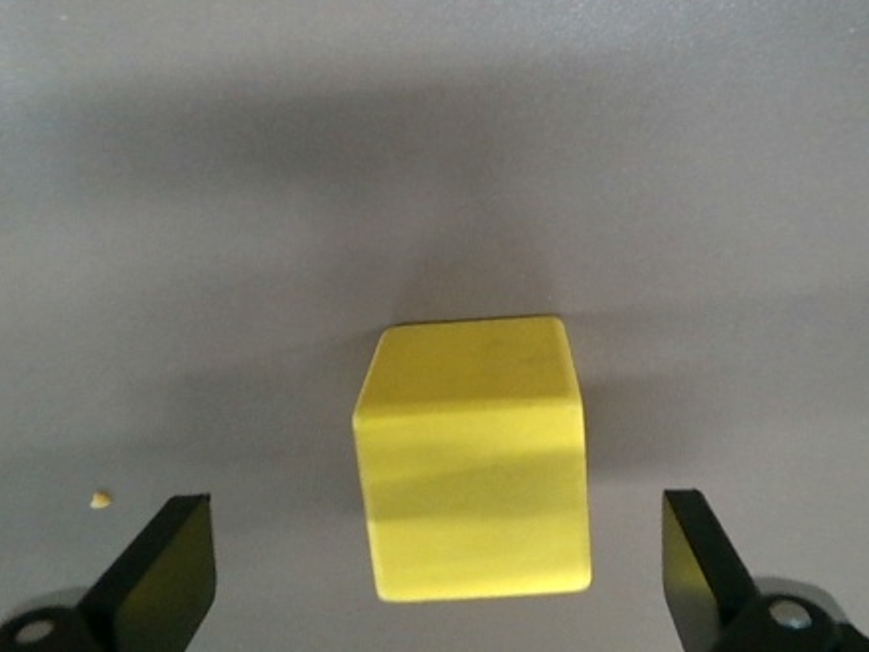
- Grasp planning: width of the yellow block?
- 5cm
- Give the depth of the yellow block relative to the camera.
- 17cm
